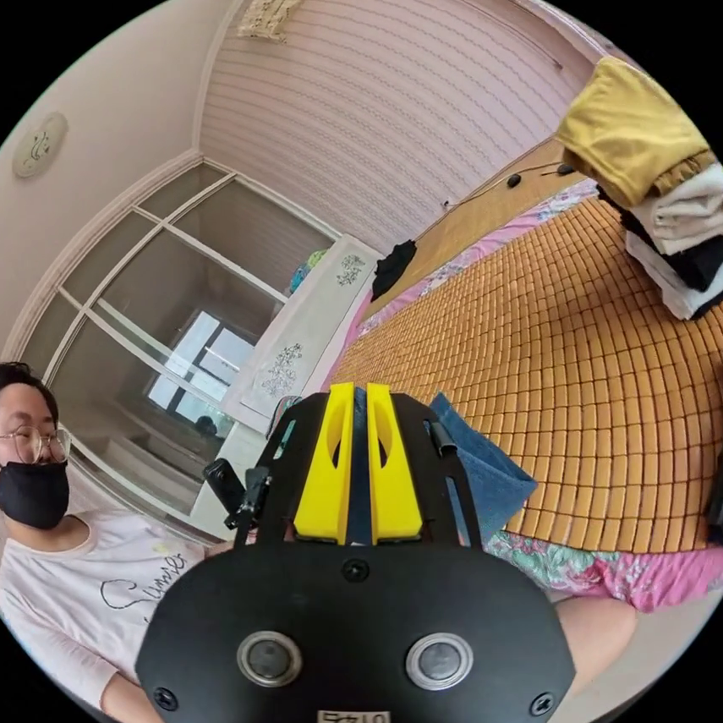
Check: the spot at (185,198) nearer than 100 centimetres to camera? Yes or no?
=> no
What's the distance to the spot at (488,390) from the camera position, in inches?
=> That's 19 inches.
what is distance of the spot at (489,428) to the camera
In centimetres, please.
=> It's roughly 42 centimetres from the lens.
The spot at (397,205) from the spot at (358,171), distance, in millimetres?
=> Somewhere around 438 millimetres.
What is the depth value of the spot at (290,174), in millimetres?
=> Roughly 1808 millimetres.
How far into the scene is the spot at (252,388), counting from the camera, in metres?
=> 1.56 metres from the camera.
